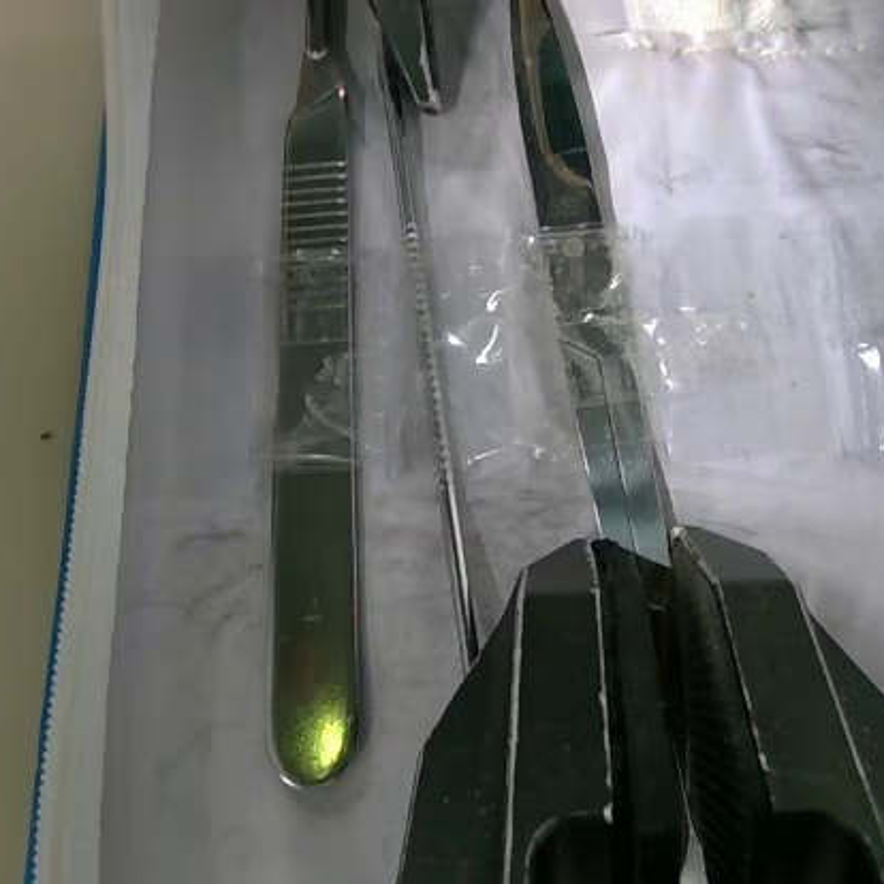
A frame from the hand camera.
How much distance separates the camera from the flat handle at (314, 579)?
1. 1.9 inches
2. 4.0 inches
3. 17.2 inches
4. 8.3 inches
2
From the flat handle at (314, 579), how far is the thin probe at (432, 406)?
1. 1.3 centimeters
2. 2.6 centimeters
2
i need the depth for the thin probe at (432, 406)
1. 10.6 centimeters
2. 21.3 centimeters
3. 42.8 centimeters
1
